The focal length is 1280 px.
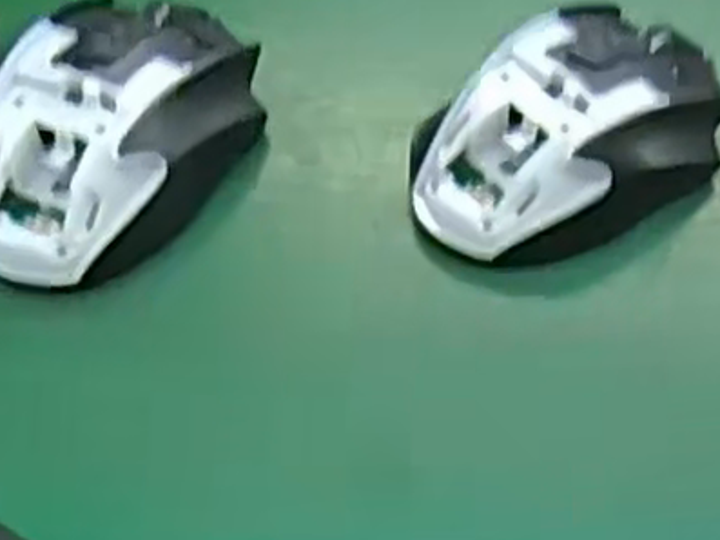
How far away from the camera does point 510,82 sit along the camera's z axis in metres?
0.408

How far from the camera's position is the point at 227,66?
1.450 feet

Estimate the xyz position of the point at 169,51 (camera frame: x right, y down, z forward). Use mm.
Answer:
(-59, -68, 422)

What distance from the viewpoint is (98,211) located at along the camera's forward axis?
0.396 m

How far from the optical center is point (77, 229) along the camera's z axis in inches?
15.56

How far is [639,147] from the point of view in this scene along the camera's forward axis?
40.8cm

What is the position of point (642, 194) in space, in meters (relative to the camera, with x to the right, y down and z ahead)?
(0.091, -0.024, 0.408)

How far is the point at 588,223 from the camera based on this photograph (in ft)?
1.315

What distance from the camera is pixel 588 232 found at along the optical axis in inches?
15.82

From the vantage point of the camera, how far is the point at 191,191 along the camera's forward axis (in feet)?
1.367

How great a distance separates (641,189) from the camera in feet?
1.336

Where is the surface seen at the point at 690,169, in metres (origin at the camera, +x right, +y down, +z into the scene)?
(0.109, -0.033, 0.418)
